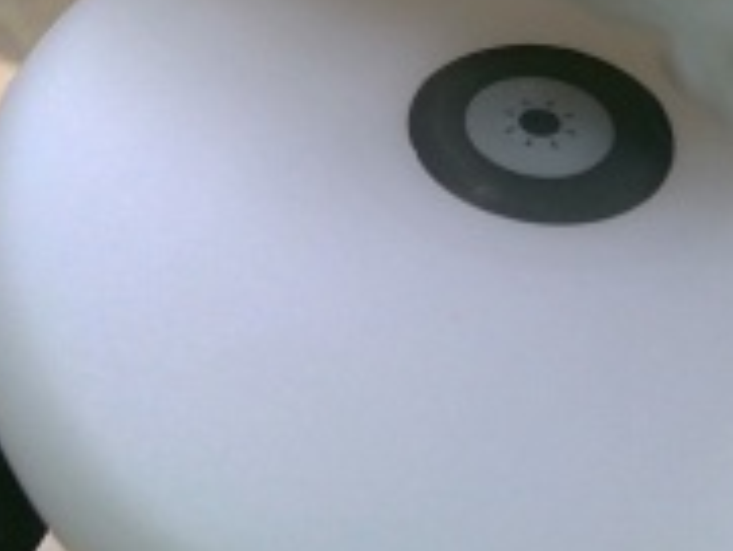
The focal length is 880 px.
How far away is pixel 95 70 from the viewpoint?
65 mm

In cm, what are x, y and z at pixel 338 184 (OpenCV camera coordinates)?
(-0.2, -0.6, 5.7)

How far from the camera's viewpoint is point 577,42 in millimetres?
67

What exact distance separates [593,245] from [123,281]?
2.8 centimetres

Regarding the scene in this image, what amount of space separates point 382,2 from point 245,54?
0.040ft

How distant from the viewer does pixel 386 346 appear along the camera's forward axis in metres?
0.049

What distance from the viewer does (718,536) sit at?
0.042m

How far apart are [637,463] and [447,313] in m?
0.013

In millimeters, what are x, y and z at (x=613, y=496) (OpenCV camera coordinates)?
(12, 11, 44)

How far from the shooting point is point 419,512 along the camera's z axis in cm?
4.3

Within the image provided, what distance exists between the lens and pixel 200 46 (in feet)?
0.217

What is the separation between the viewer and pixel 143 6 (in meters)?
0.069

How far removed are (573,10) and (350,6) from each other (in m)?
0.018

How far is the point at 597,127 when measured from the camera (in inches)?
2.40

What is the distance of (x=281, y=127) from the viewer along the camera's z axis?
6.1 cm

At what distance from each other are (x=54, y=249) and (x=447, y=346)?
2.4cm

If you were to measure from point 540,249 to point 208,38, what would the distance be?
1.22 inches

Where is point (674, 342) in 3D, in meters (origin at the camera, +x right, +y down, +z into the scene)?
(0.018, 0.004, 0.050)
